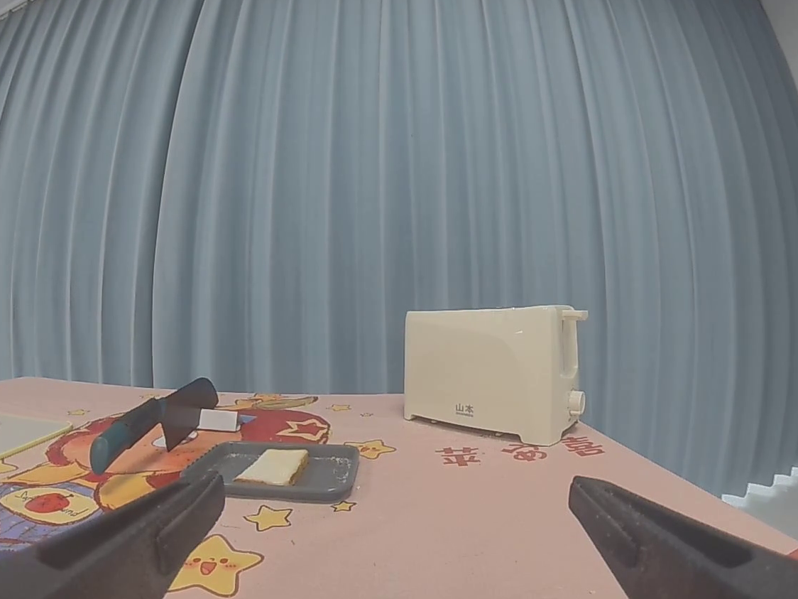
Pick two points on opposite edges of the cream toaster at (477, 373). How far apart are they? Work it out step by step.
Real span ≈ 23.5 cm
Opposite edges: (404, 372), (579, 376)
Span in pixels = sqrt((579 - 404)^2 + (376 - 372)^2) = 175 px
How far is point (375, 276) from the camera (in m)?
1.21
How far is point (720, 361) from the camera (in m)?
1.20
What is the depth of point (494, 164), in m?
1.25
